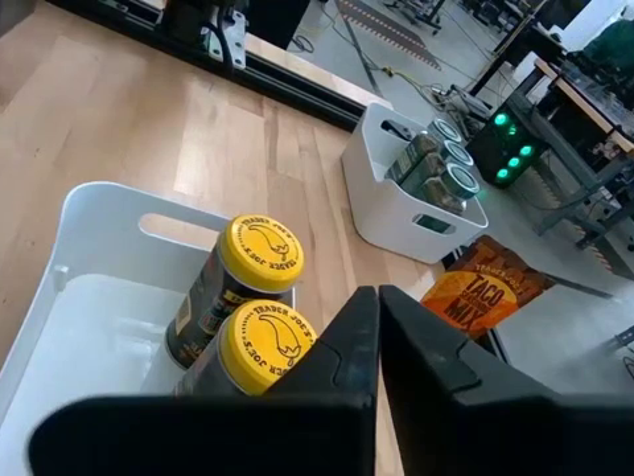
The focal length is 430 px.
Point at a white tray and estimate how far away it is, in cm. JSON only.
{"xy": [387, 210], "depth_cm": 46.1}
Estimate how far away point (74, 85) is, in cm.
41.4
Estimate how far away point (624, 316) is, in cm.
304.0
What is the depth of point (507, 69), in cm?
468.0
